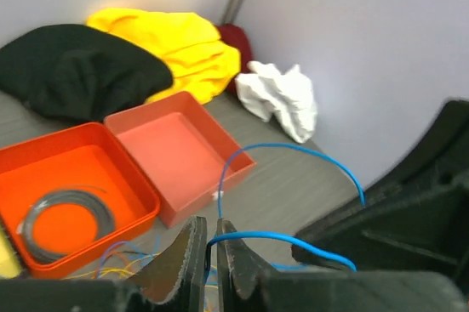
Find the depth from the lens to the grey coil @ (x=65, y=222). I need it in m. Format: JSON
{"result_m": 0.476}
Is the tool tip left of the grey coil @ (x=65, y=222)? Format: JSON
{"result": false}
